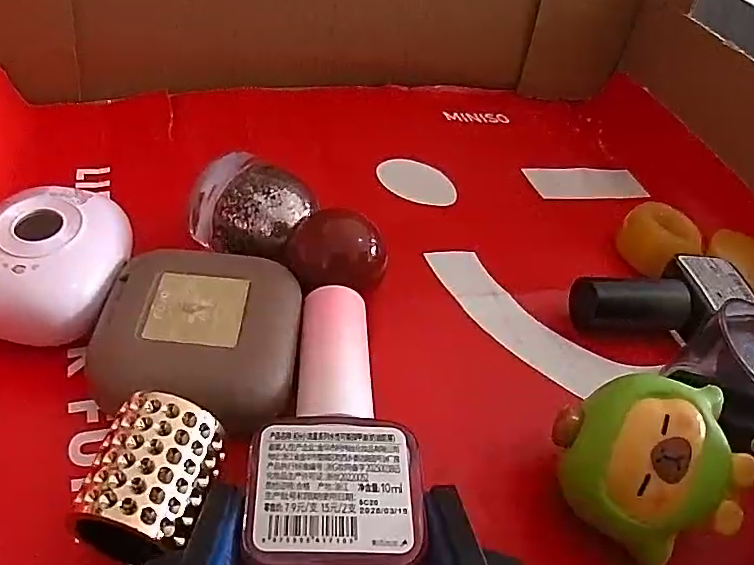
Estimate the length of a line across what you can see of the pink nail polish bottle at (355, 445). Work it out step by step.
Real size ≈ 3.2 cm
Opposite edges: (252, 445), (416, 445)
Size in the image = 416 - 252 = 164 px
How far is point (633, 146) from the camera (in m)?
0.277
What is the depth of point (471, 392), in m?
0.162
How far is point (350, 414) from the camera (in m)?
0.131
